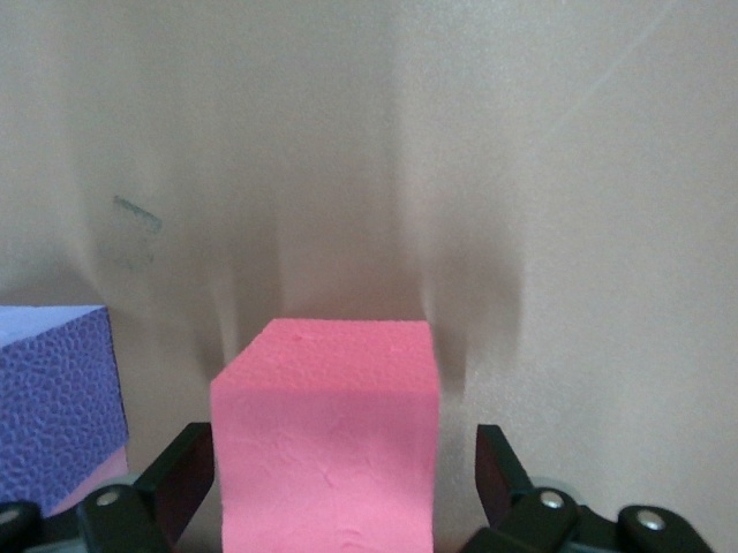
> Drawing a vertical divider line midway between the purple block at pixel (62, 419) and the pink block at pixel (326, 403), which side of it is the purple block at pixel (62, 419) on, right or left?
left
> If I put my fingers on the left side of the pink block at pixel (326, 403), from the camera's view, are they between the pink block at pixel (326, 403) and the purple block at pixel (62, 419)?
yes
